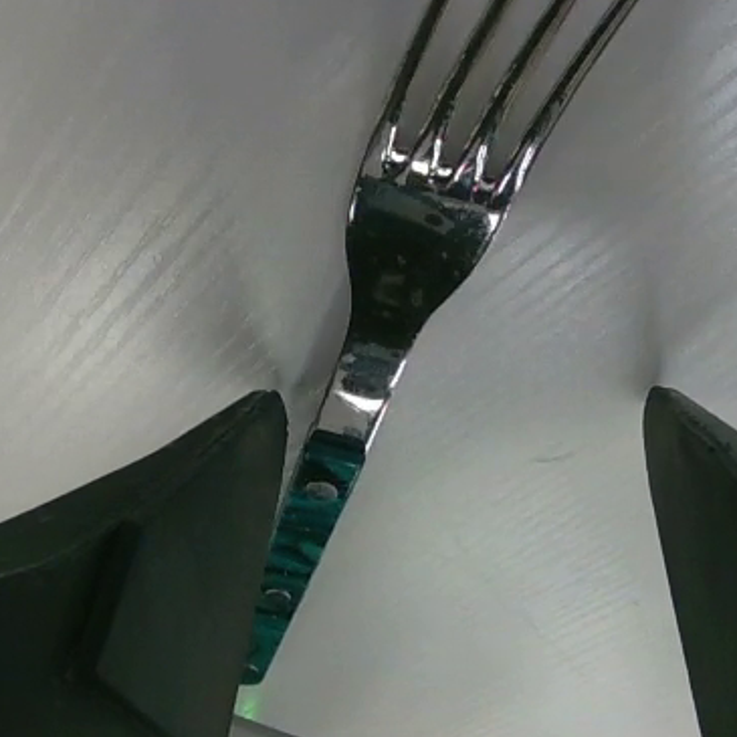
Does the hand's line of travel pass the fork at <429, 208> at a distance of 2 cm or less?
no

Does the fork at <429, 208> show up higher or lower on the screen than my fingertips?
higher

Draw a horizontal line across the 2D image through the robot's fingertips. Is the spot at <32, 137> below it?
no

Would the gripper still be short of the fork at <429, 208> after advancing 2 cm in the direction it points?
no

